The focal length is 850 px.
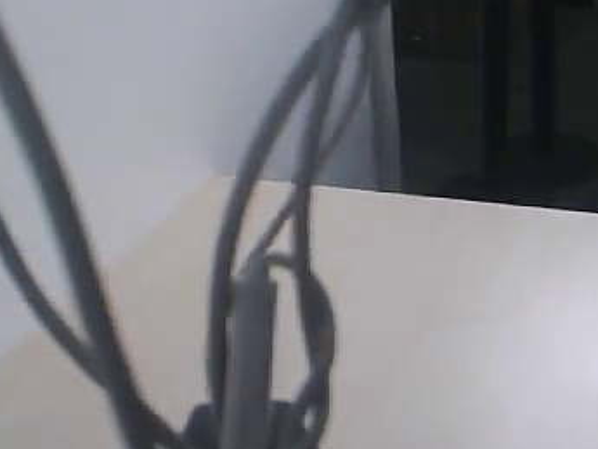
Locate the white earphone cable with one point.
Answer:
[245,352]

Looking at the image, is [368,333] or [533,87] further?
[533,87]

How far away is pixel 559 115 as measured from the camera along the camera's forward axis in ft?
9.899

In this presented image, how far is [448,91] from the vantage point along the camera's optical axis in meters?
3.347

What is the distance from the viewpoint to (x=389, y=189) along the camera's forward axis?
5.444 ft

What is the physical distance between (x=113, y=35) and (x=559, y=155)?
208.7 centimetres

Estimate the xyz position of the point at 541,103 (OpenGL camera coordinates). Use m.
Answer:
(0.743, 0.373, -2.714)

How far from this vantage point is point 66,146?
0.809m

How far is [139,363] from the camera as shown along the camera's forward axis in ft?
2.473

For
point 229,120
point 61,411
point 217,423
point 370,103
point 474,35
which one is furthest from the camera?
point 474,35

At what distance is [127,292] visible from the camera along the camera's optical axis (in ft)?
2.842

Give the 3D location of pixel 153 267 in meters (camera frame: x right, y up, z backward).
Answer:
(-0.157, -0.047, -0.908)

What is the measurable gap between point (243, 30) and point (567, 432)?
0.662m

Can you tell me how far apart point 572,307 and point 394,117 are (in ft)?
2.987

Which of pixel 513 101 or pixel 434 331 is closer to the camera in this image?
pixel 434 331

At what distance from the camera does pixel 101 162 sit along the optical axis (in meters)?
0.862

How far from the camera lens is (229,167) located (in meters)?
1.105

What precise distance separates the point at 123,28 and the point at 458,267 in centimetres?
41.2
